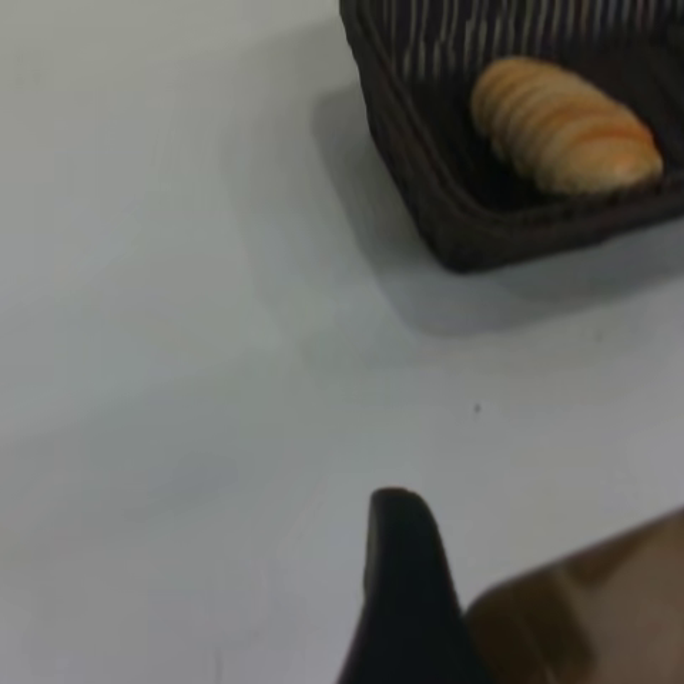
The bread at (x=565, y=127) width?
6.4cm
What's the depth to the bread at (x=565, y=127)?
46.5cm
